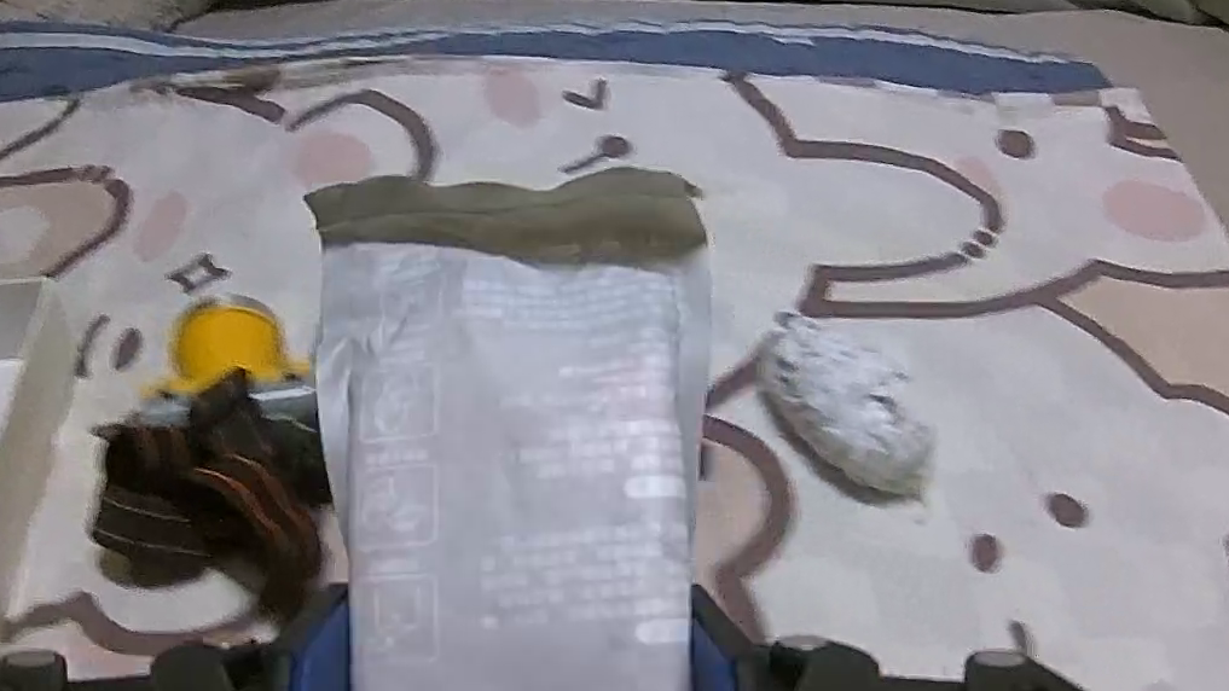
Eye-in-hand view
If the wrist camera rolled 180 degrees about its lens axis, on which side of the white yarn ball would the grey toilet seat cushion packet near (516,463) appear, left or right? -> right
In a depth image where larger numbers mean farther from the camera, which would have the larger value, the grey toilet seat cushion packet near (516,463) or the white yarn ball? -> the white yarn ball
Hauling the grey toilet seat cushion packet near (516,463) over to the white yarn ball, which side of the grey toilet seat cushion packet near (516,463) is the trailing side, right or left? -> left
